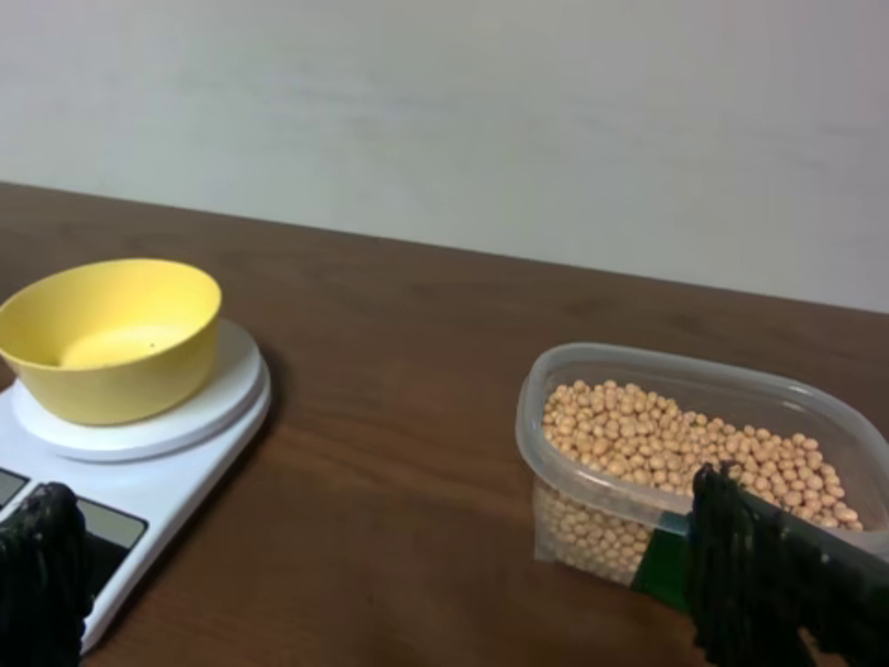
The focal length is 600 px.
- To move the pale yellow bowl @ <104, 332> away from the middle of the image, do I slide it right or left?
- Left
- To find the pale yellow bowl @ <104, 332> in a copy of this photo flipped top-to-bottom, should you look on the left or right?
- Left
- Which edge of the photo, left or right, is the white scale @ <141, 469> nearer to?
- Left
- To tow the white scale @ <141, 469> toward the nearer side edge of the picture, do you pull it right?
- No
